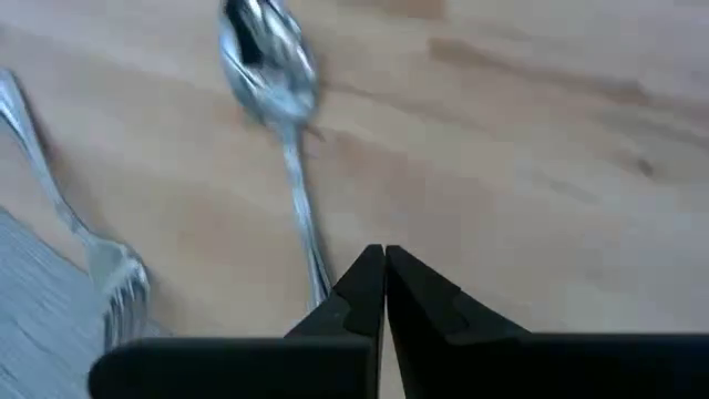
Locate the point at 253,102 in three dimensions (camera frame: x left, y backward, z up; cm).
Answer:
(4.5, -16.3, 4.5)

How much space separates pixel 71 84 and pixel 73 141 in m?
0.03

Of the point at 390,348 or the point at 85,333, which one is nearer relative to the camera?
the point at 390,348

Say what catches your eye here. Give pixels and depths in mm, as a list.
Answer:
- spoon (271, 77): 160 mm

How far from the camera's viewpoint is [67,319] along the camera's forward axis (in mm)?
178

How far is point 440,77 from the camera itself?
0.16 m

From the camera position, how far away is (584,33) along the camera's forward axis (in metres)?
0.15

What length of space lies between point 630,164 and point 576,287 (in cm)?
5.2

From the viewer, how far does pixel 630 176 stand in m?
0.14

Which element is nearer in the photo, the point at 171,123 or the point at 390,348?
the point at 390,348

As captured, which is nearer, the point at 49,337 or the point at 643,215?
the point at 643,215

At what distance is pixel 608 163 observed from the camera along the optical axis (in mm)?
141

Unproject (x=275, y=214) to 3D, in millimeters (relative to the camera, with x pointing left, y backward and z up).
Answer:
(35, -164, -5)

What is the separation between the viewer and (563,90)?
0.481 feet

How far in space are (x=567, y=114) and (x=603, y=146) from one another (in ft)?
0.06

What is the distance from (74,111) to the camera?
0.624 feet

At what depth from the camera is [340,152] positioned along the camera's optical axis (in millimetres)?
161

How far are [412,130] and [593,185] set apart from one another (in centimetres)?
7.5
